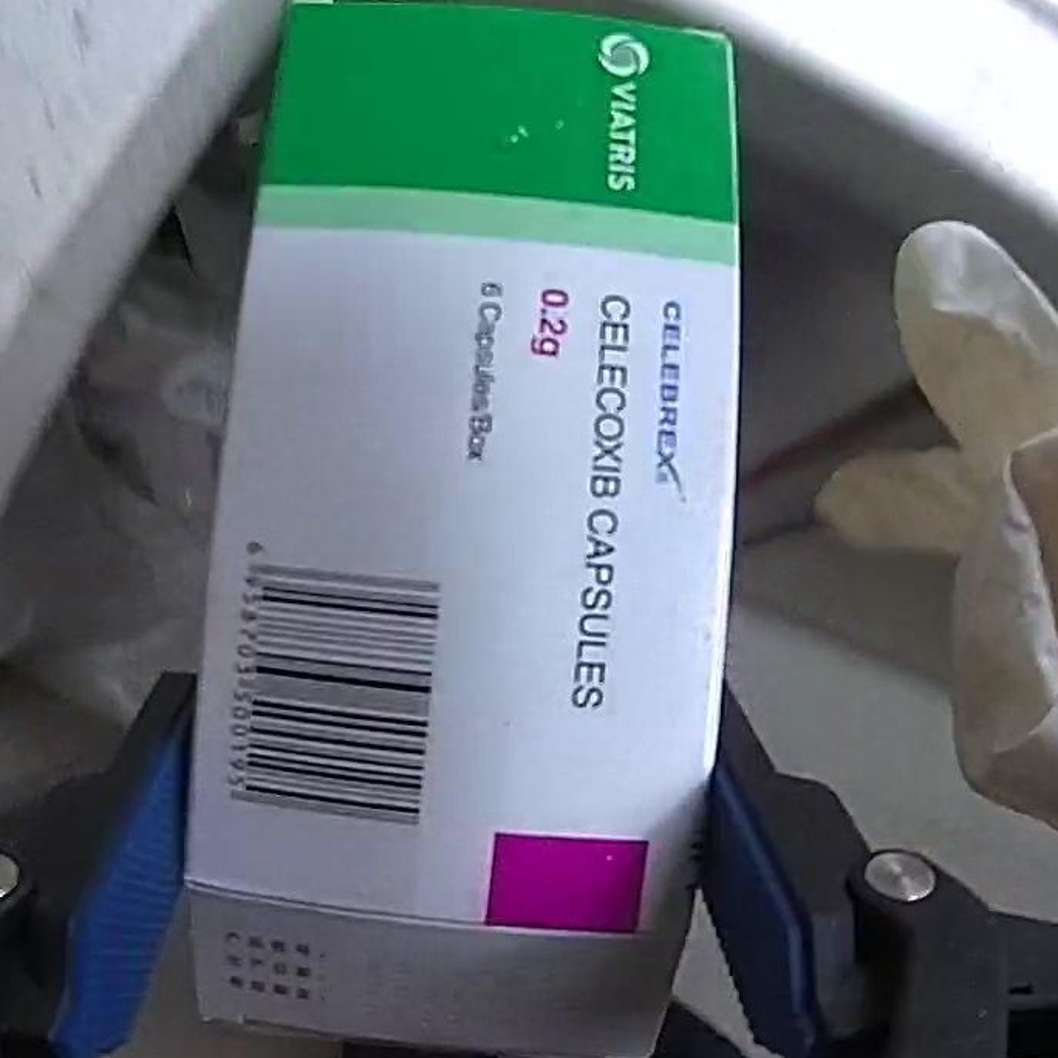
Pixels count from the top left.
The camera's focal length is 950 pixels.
### Tell me if the small carton at (466, 608) is wider than 3 cm. Answer yes or no.
Yes

### Give me the depth of the small carton at (466, 608). Answer in cm. Tell me briefly.
It's 8.4 cm away.

